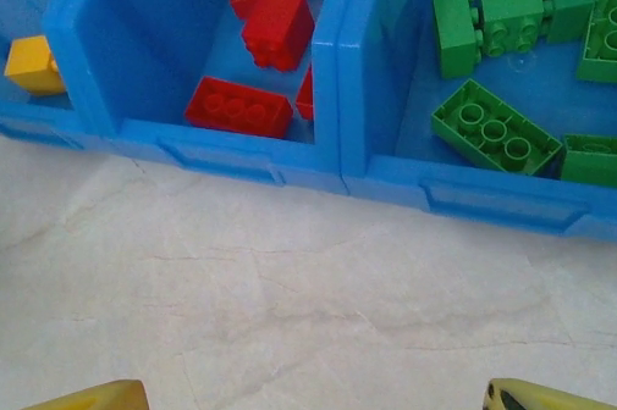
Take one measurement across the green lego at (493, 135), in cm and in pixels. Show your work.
True span ~ 6.5 cm
Edges: (445, 101), (541, 170)
Span in pixels = sqrt((541 - 445)**2 + (170 - 101)**2) = 118 px
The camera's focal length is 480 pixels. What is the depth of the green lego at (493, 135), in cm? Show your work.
Depth = focal length * true span / span in pixels = 480 * 6.5 / 118 = 26.4 cm
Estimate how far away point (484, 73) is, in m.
0.295
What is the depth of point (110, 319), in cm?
31.2
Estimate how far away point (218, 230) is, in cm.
31.2
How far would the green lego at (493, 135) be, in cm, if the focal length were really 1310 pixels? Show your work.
Depth = focal length * true span / span in pixels = 1310 * 6.5 / 118 = 72.2 cm
